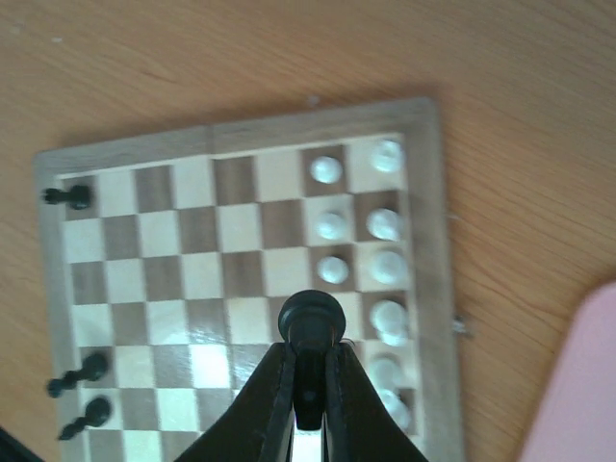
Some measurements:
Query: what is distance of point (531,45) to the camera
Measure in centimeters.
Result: 23.3 cm
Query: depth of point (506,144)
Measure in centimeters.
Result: 23.8 cm
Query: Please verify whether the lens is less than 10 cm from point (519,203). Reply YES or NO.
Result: NO
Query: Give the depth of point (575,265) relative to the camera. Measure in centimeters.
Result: 23.4 cm
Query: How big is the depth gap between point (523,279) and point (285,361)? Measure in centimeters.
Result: 16.3 cm
